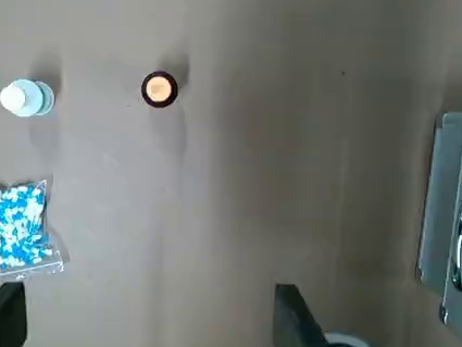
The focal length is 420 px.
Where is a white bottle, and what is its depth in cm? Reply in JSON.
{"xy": [26, 98], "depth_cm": 49.4}
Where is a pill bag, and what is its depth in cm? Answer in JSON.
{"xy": [26, 251], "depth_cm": 59.6}
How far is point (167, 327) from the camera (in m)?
0.62
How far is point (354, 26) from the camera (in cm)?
57.2
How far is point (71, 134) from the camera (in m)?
0.59
